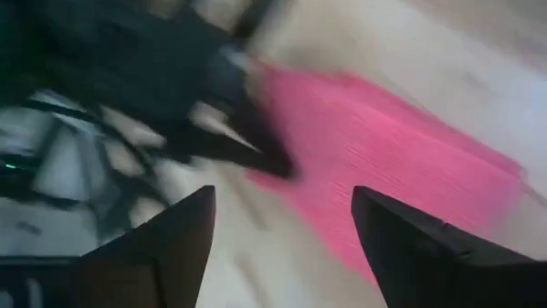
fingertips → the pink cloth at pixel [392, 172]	9 cm
